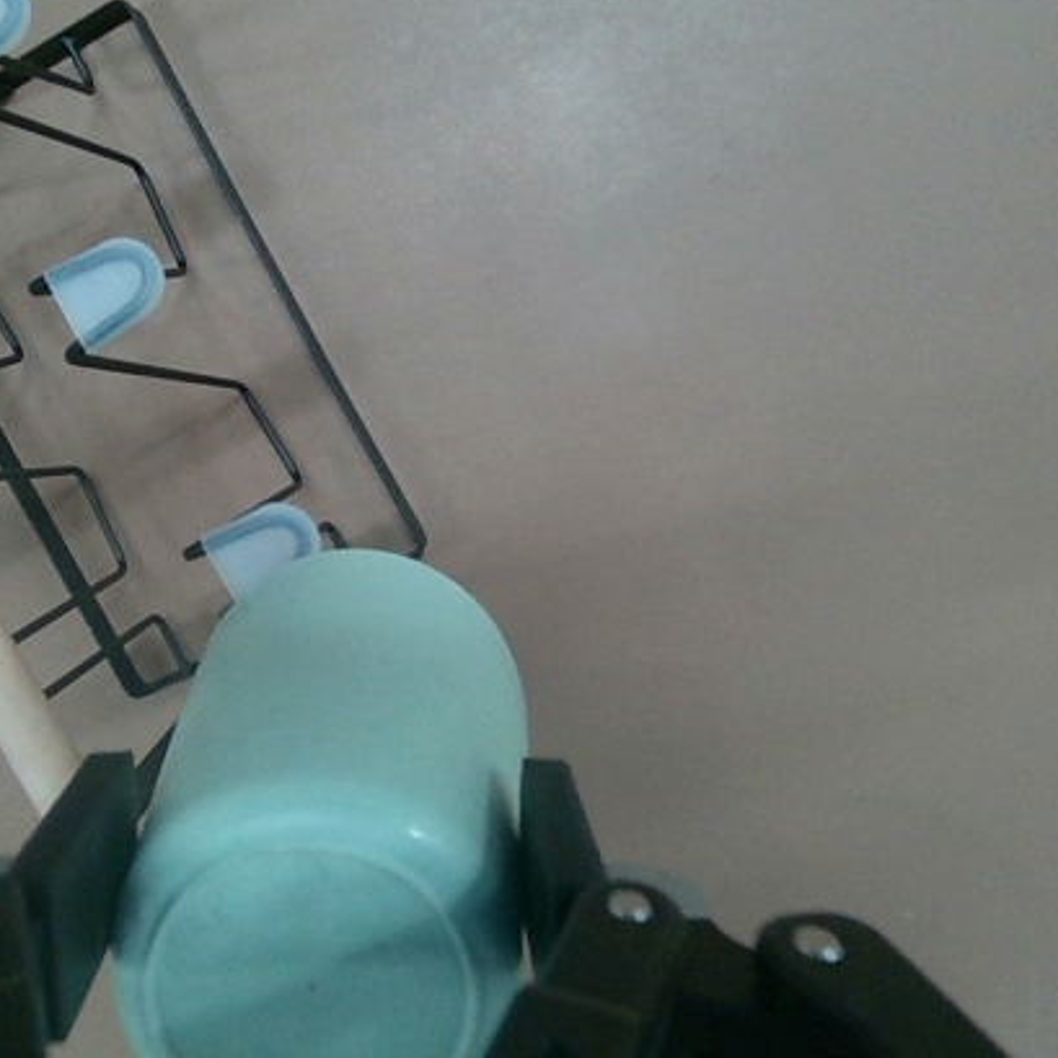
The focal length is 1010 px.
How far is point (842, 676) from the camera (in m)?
0.36
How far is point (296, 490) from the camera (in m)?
0.38
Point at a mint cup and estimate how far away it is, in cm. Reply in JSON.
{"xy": [322, 852], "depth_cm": 12.9}
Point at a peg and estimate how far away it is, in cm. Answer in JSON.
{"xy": [252, 547], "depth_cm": 25.3}
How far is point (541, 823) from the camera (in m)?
0.13
